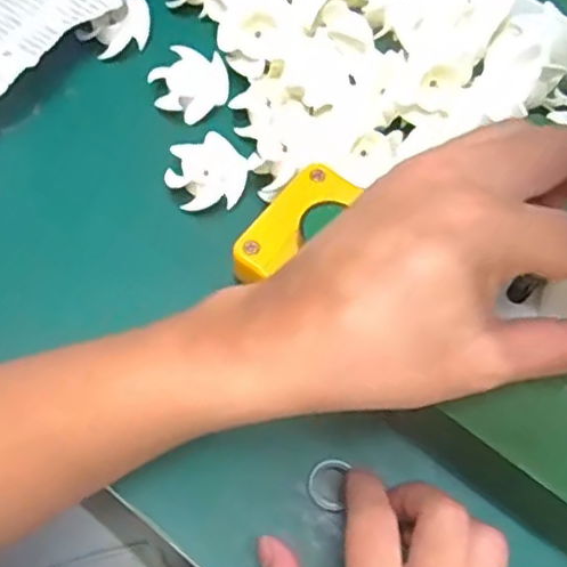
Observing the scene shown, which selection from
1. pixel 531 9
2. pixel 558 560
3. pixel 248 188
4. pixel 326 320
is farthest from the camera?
pixel 531 9

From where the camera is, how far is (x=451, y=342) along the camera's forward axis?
0.23m

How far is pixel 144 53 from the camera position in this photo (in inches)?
17.51

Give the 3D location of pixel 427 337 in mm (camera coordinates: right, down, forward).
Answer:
(44, 17, 223)

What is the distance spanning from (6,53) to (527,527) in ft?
1.22

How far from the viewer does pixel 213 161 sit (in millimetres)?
400

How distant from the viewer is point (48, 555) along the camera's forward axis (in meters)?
0.48

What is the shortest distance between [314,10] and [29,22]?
166mm

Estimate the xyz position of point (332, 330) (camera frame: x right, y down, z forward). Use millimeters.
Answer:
(15, 15, 225)

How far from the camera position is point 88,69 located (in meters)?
0.43

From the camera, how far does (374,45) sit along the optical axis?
1.408 ft

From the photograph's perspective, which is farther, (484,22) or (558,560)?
(484,22)

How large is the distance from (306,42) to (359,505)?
26.3 cm

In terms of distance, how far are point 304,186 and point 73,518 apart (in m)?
0.30

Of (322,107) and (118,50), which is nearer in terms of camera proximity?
(322,107)

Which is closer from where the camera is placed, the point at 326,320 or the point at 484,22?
the point at 326,320

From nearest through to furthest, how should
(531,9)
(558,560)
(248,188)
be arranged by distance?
(558,560)
(248,188)
(531,9)

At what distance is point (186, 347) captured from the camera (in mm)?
242

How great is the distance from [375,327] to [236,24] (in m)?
0.26

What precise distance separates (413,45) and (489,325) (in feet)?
0.75

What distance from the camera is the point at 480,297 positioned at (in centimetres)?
22.1

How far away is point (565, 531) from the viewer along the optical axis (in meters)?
0.33

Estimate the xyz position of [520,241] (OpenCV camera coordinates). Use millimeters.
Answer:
(70, -12, 215)
